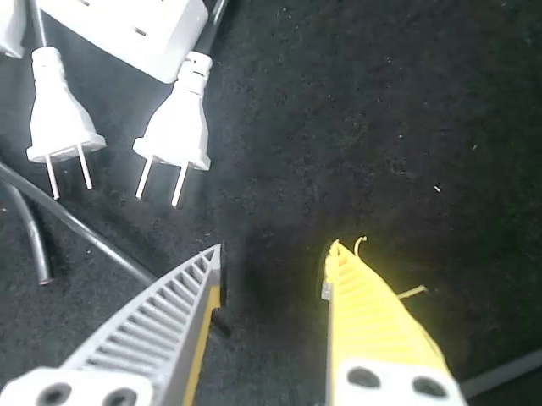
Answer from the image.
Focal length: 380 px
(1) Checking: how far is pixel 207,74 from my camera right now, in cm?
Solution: About 13.2 cm.
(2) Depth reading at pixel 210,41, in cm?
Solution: About 13.2 cm.
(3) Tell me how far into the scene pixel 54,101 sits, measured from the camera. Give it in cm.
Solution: About 13.3 cm.
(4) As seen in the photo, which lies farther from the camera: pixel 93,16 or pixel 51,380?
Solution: Pixel 93,16.
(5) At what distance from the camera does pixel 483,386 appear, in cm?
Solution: About 11.8 cm.
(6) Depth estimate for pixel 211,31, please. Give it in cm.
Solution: About 13.2 cm.
